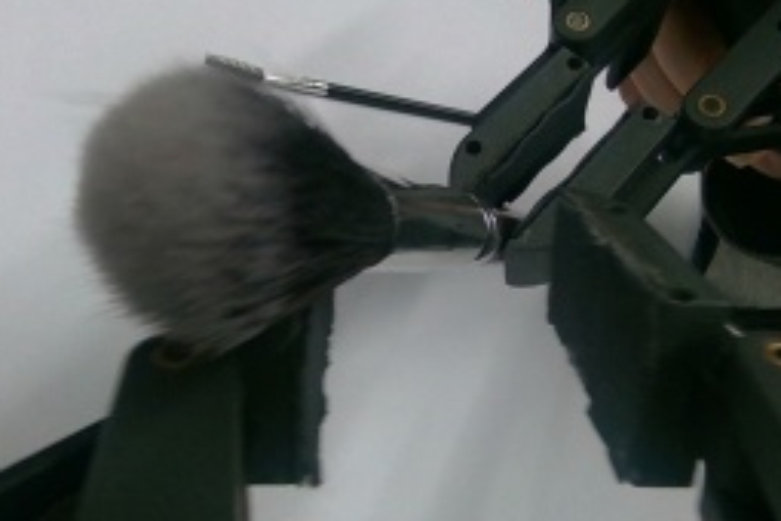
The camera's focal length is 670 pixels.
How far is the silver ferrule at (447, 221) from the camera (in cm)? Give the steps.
Physical size ≈ 1.3 cm
Opposite edges: (447, 188), (447, 265)
Size in pixels = 265 - 188 = 77 px
Depth = focal length * physical size / size in pixels = 670 * 1.3 / 77 = 11.3 cm
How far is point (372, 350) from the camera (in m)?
0.223
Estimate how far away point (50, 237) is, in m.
0.207
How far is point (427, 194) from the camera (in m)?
0.111
